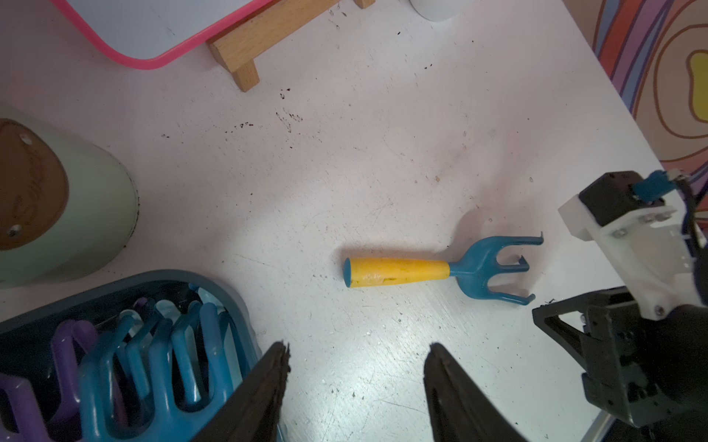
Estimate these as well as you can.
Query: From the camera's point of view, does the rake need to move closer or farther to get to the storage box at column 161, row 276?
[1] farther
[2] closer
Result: 2
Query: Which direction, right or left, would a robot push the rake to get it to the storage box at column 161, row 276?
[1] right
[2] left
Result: 2
